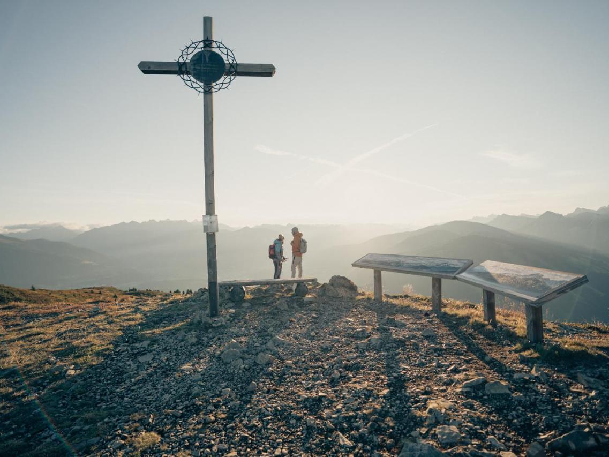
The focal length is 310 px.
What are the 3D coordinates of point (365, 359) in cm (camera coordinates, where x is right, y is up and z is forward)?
(126, -272, 635)

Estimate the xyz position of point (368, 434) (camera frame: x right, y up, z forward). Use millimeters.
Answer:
(864, -2790, 4140)

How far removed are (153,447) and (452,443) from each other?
3.84m

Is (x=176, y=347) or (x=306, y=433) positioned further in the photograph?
(x=176, y=347)

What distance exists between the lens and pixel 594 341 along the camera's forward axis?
6.42m

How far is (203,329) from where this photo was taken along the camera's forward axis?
8525 millimetres

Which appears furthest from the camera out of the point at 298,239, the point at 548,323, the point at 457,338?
the point at 298,239

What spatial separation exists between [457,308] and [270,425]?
317 inches

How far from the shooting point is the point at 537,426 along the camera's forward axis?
12.9 ft

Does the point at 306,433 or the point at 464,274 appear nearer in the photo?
the point at 306,433

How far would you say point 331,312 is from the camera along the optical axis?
10.0m

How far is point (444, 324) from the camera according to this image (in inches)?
321

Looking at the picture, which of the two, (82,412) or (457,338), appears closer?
(82,412)

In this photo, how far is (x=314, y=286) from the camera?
1292 centimetres

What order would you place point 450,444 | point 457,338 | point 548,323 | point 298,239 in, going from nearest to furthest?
1. point 450,444
2. point 457,338
3. point 548,323
4. point 298,239

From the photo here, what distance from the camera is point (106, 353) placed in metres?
7.21

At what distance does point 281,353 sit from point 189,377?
195 cm

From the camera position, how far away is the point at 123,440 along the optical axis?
14.0 ft

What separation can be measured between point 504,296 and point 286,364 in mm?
4900

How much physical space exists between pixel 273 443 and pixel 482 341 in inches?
207

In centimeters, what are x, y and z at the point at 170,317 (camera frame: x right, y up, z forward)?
(-444, -297, 1012)

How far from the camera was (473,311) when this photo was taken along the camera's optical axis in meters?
9.22

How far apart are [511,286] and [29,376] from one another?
10.0 meters
